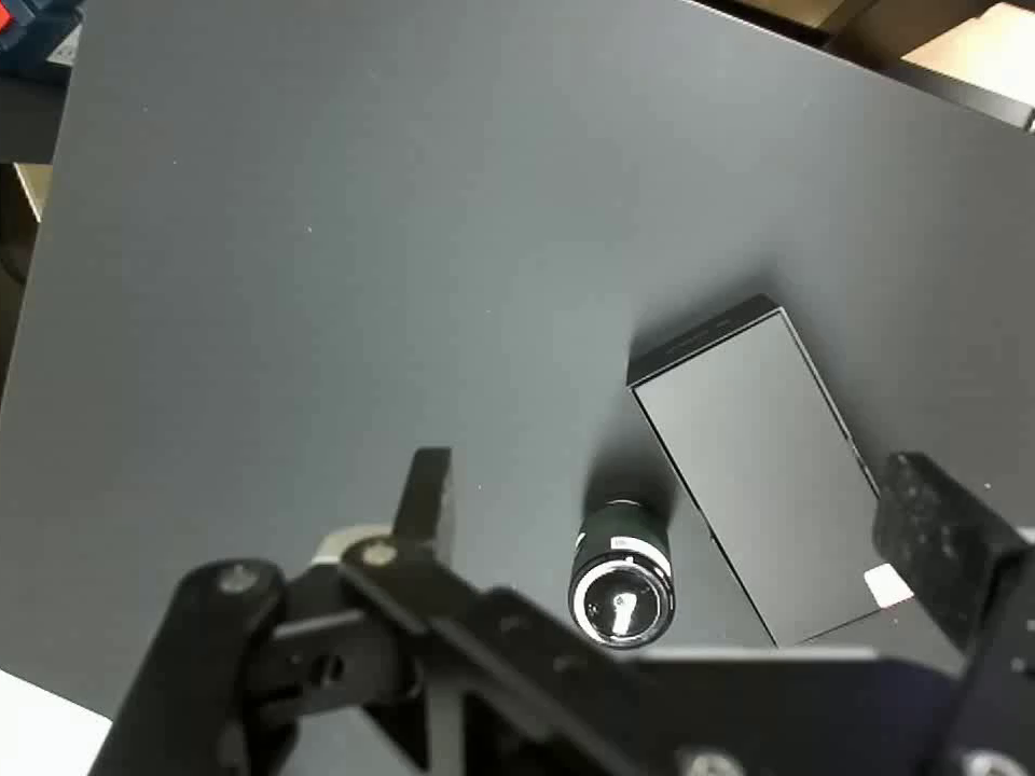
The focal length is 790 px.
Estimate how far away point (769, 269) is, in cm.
52.5
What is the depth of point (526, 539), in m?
0.594
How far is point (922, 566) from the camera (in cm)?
14.3
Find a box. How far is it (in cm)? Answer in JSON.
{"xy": [727, 386], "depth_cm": 47.1}
